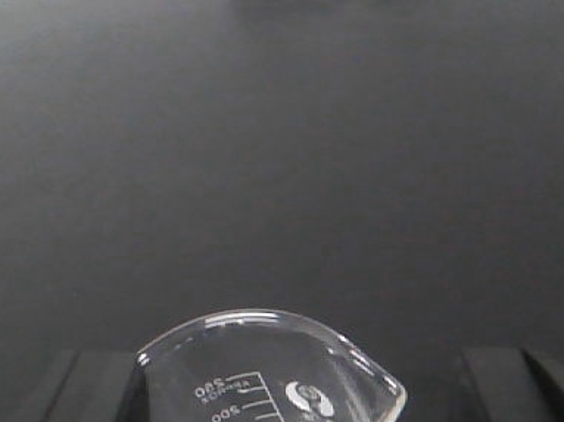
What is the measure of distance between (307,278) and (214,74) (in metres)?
0.212

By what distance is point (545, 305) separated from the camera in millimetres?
270

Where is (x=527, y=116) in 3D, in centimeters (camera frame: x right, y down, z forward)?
(12.1, -4.6, 35.5)

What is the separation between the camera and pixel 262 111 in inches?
16.95

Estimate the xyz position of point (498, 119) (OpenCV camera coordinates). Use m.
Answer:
(0.108, -0.046, 0.360)

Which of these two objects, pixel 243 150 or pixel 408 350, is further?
pixel 243 150

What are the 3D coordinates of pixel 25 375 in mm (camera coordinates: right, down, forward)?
(-113, 73, 325)

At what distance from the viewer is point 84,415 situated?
91 mm

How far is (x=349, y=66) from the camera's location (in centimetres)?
43.9

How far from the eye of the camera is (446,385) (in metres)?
0.257

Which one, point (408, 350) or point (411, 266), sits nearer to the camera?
point (408, 350)

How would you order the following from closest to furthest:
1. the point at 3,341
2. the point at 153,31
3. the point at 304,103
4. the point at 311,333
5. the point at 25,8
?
the point at 311,333 < the point at 3,341 < the point at 304,103 < the point at 153,31 < the point at 25,8

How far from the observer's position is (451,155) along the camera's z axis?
1.153 feet

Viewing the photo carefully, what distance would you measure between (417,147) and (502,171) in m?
0.048

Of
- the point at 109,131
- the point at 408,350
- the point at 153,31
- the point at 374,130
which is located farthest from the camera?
the point at 153,31

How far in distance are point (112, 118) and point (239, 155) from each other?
0.118 meters

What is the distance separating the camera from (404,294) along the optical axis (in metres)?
0.294

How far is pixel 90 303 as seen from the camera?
348 mm

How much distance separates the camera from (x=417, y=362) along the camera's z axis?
268 mm

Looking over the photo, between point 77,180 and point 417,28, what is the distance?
0.227 meters

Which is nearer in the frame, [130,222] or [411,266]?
[411,266]

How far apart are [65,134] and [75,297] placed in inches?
6.35

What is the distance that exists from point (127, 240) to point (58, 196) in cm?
7.5
